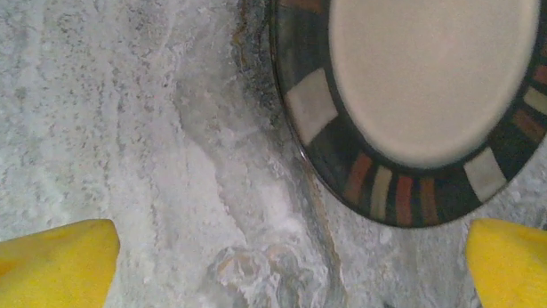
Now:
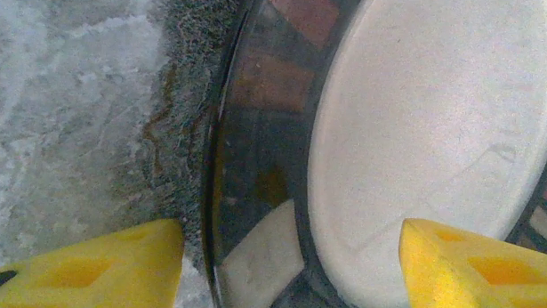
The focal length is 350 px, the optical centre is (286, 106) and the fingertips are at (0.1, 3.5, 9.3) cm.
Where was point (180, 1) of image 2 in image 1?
out of view
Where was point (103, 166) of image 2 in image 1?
[215, 60]
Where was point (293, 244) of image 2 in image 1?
[328, 98]
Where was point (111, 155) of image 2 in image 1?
[218, 53]
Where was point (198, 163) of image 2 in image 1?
[265, 57]
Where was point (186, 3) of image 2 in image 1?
out of view
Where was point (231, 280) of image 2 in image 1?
[293, 108]
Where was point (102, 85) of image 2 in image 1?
[210, 13]
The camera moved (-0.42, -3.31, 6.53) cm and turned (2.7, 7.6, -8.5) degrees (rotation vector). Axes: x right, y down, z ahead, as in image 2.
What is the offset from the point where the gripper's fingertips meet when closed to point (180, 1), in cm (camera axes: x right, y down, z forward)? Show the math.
In image 1: out of view, so can't triangulate
Depth ~ 8.3 cm
Right of the camera = (x - centre x) * depth / focal length = (180 - 286) * 8.3 / 350 = -2.5 cm
Down from the camera = (y - centre y) * depth / focal length = (1 - 106) * 8.3 / 350 = -2.5 cm
From the fingertips = (right, down, depth) - fingertips = (-2.5, -2.5, 8.3) - (0.1, 3.5, 9.3) = (-2.6, -6.0, -1.0) cm
Between the fingers? no
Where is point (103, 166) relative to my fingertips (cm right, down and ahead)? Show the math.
In image 1: (215, 60)
Lens distortion: small
Without the rotation = (215, 60) rotated by (-2.7, -7.6, 8.5) degrees = (172, 62)
Parallax in y = 62 - 166 = -104 px
Pixels from centre = 62 - 106 = -44 px
Depth = (focal length * move down - pixels from centre * move ahead) / parallax = (350 * (-3.31) - (-44) * 6.53) / (-104) = (-1158.5 - (-287.32)) / (-104) = -871.18 / (-104) = 8.4 cm
Right of the camera = (x - centre x) * depth / focal length = (103 - 286) * 8.4 / 350 = -4.4 cm
Down from the camera = (y - centre y) * depth / focal length = (166 - 106) * 8.4 / 350 = 1.4 cm
From the fingertips = (right, down, depth) - fingertips = (-4.4, 1.4, 8.4) - (0.1, 3.5, 9.3) = (-4.5, -2.1, -0.9) cm
Between the fingers? no
